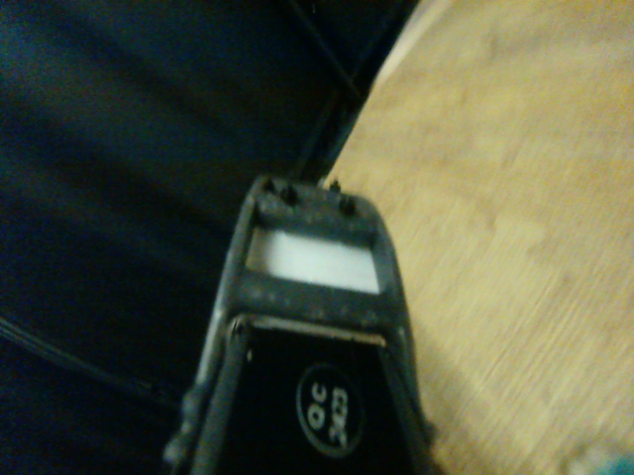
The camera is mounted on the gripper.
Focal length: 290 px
* **measured depth of the spot at 190,109:** 490 mm
* **the spot at 102,157 z distance from camera:** 460 mm
* **the spot at 492,251 distance from lens:** 201 mm
